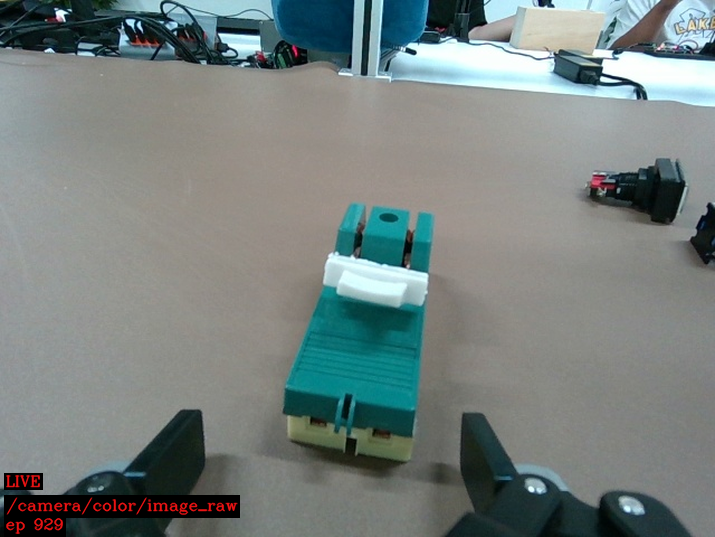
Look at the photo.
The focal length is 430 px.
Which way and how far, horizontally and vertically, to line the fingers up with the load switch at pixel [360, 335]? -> 0.4 in to the right, 1.6 in up.
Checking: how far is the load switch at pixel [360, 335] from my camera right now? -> 6.2 in.
